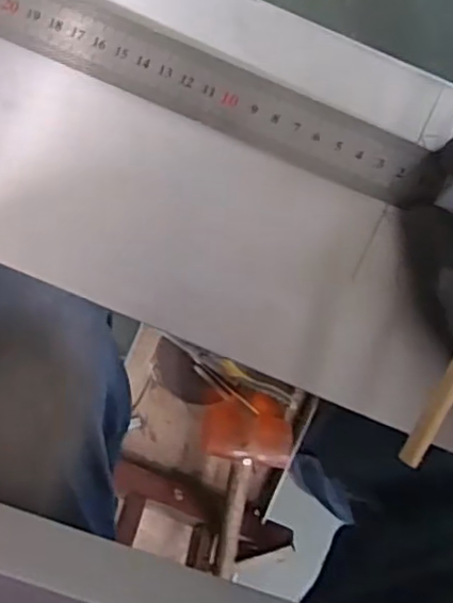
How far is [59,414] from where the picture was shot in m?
0.396

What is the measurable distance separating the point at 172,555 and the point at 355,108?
2.459ft

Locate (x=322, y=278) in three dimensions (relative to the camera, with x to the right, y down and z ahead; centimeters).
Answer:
(4.1, -1.3, 29.5)

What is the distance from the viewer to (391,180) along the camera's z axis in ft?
0.932

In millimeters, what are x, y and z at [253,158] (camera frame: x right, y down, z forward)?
(11, -64, 275)

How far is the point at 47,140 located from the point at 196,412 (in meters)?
0.627

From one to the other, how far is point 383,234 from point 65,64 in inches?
6.23

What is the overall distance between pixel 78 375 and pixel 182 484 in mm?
519

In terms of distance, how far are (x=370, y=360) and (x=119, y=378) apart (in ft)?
0.658

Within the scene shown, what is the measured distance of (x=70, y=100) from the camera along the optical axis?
0.858 ft

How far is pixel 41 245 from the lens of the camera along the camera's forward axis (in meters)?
0.277

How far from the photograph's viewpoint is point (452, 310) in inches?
10.77

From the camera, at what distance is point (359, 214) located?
0.287 m

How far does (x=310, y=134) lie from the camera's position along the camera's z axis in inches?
10.82

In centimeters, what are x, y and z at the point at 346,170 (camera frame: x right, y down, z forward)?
(5.1, -5.8, 28.0)

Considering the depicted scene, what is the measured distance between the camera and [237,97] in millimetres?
266

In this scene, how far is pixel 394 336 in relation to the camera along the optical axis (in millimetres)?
334

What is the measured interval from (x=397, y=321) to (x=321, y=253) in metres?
0.064
